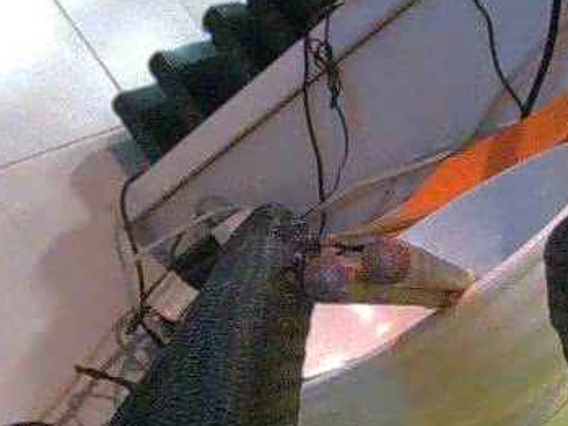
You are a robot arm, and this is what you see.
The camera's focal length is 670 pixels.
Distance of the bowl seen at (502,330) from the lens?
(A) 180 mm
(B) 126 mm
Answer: A
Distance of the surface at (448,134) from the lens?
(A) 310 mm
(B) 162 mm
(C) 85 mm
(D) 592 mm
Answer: D
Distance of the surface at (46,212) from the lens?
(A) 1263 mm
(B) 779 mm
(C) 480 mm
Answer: B
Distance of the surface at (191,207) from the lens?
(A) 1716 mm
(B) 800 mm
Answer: B
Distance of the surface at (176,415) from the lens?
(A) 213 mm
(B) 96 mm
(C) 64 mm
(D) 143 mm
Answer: C
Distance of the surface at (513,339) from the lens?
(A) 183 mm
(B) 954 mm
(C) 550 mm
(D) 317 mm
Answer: A
